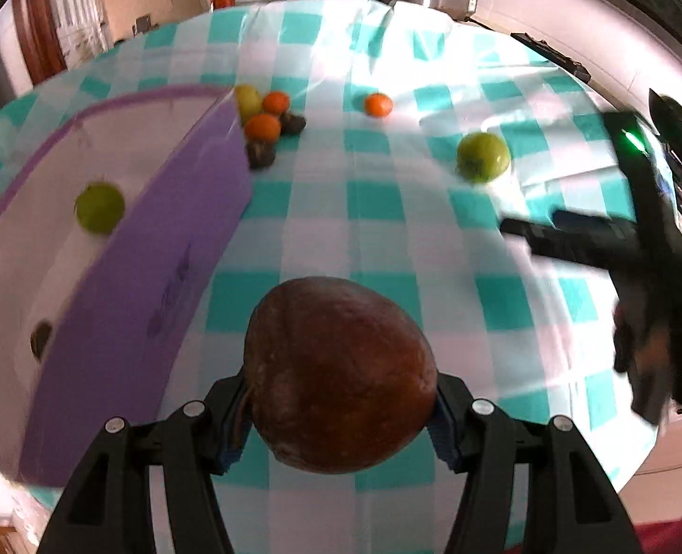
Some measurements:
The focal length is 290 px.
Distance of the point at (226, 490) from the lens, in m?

Around 0.145 meters.

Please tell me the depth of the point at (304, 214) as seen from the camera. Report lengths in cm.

Around 26.6 centimeters.

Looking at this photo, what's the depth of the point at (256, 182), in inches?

Around 11.3 inches.

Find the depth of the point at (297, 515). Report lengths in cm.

Around 14.1 centimeters.

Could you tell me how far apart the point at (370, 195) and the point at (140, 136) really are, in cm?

Around 26.4 centimeters.

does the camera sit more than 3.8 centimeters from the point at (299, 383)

Yes.

